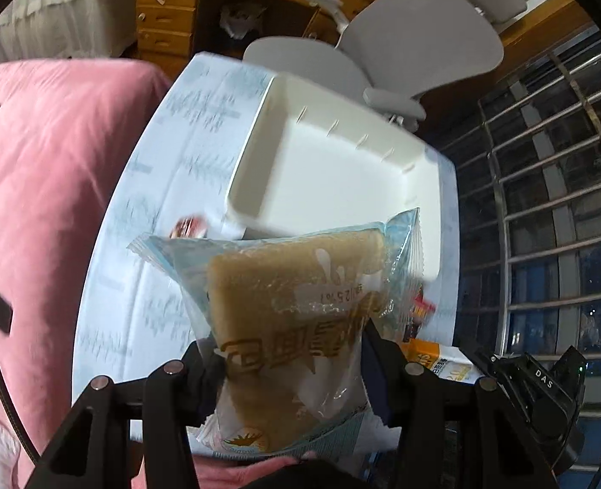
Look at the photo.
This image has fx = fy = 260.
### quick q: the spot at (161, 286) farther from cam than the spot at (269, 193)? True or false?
False

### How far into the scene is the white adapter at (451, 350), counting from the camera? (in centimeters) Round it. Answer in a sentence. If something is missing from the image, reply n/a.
n/a

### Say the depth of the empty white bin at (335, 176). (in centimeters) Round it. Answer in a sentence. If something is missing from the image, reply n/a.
The empty white bin at (335, 176) is at a depth of 42 centimetres.

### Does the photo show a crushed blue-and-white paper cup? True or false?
False

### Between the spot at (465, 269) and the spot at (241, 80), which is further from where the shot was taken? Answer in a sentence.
Of the spot at (241, 80) and the spot at (465, 269), the camera is farther from the spot at (465, 269).

